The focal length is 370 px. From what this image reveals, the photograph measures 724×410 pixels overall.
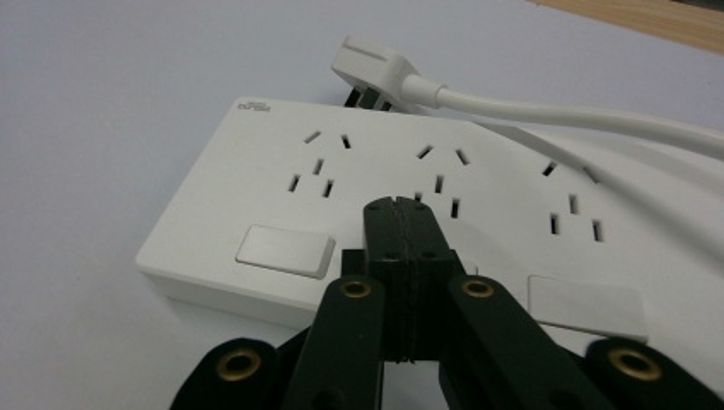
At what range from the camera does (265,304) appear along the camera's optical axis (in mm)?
114

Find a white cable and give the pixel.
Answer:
(554, 115)

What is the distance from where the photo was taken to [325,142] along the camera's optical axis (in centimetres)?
14.4

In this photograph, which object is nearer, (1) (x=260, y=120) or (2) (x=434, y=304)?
(2) (x=434, y=304)

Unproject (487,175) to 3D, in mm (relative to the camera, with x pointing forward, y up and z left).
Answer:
(130, 10, -44)

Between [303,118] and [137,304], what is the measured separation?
0.310 ft

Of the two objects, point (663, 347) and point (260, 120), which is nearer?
point (663, 347)

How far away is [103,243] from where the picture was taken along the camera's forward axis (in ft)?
0.499

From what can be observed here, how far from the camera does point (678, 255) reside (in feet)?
0.356

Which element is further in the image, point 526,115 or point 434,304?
point 526,115

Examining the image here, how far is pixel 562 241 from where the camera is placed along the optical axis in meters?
0.113

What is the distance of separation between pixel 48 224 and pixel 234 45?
0.144 meters

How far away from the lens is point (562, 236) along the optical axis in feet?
0.376

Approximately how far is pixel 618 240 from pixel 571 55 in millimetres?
140

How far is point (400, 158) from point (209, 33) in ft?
0.604

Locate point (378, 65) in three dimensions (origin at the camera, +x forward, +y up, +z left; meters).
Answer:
(0.154, 0.057, -0.007)

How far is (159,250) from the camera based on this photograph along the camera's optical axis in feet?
0.396

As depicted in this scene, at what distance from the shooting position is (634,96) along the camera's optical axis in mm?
185
